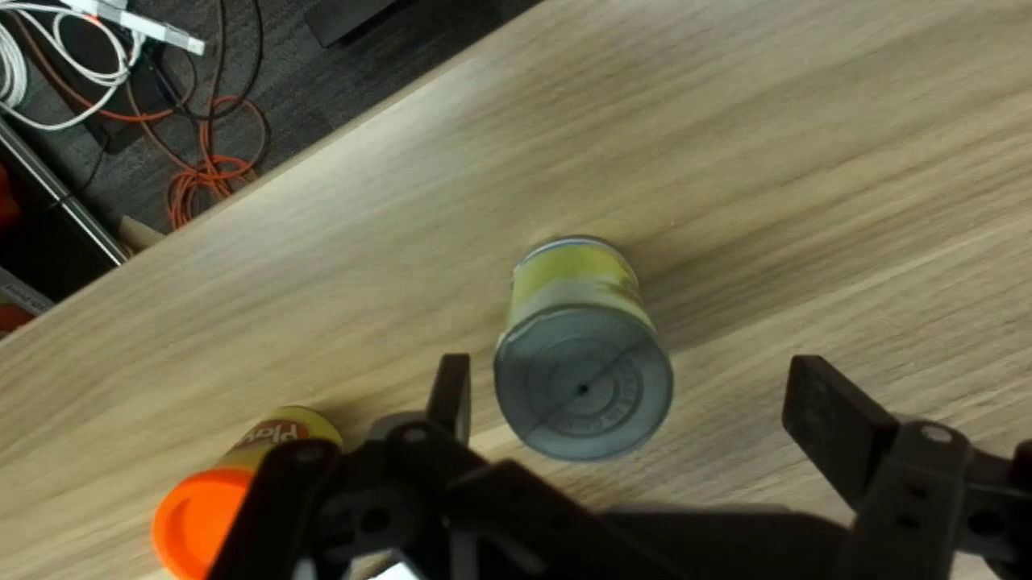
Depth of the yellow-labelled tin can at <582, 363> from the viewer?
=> The yellow-labelled tin can at <582, 363> sits about 5.8 in away.
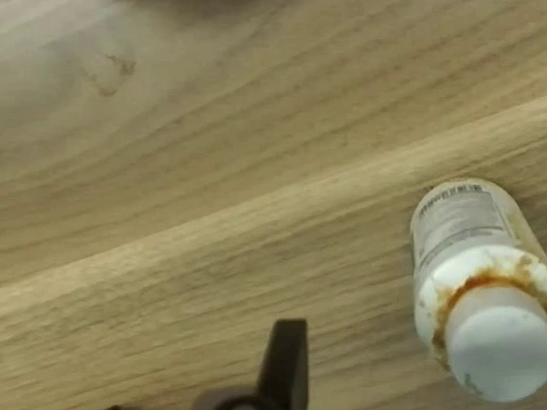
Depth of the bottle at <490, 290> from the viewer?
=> The bottle at <490, 290> sits about 6.7 in away.
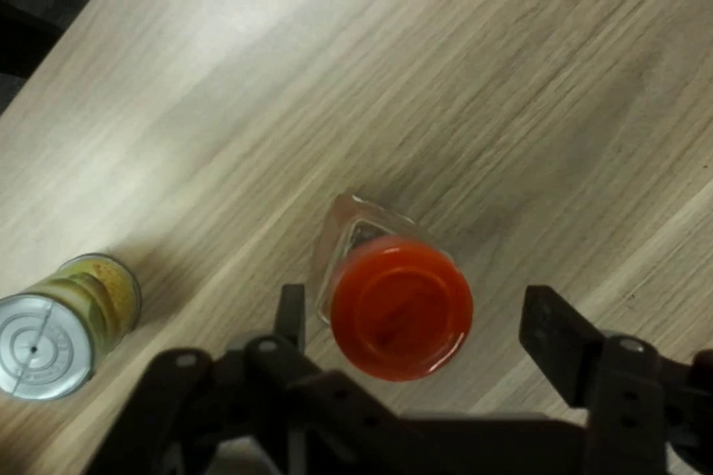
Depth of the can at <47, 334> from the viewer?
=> The can at <47, 334> sits about 7.4 in away.
